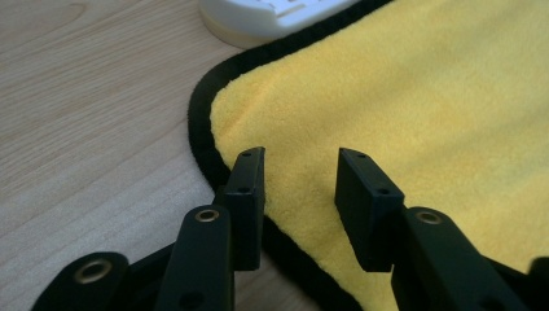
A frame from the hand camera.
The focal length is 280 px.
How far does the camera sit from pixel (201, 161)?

About 11.7 centimeters

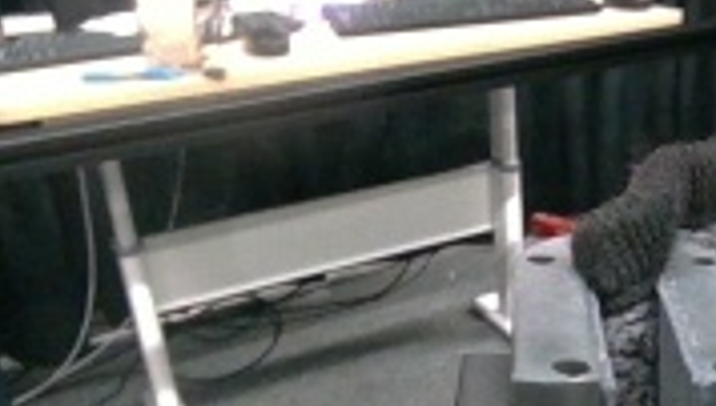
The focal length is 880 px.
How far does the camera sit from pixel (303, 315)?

About 207.8 centimeters

